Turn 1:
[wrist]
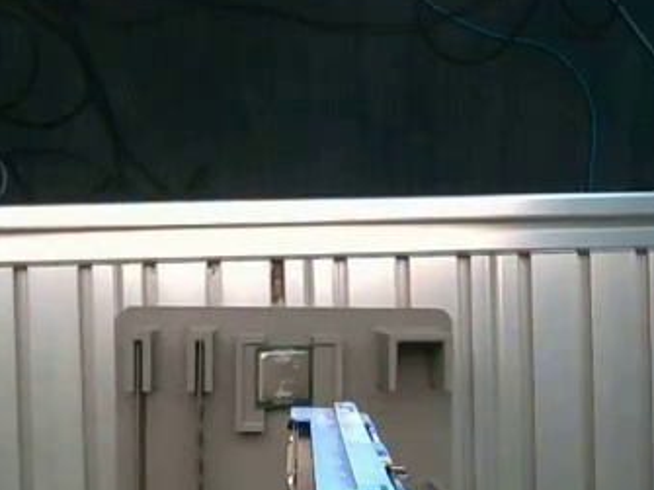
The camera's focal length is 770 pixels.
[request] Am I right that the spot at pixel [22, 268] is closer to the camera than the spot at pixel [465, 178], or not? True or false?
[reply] true
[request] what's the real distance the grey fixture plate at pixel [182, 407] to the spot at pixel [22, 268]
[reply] 133 millimeters
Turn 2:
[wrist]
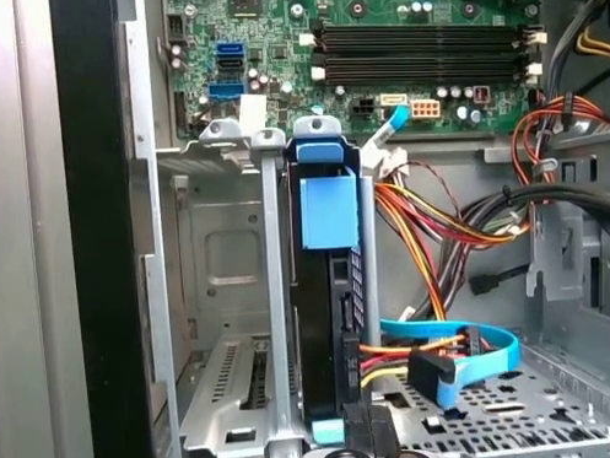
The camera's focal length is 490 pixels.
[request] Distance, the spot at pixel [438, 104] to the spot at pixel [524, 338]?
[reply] 178 millimeters
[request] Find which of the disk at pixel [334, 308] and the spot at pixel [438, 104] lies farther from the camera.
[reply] the spot at pixel [438, 104]
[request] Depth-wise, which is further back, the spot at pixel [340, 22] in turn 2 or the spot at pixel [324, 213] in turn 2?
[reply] the spot at pixel [340, 22] in turn 2
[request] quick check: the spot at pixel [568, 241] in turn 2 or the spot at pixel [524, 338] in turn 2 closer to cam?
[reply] the spot at pixel [568, 241] in turn 2
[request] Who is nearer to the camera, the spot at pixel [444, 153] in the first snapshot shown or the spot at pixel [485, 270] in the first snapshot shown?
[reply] the spot at pixel [485, 270] in the first snapshot shown
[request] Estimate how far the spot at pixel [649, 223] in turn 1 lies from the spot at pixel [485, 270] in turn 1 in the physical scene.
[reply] 114 millimeters
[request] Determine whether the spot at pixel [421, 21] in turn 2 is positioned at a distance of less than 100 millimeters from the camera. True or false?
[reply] false
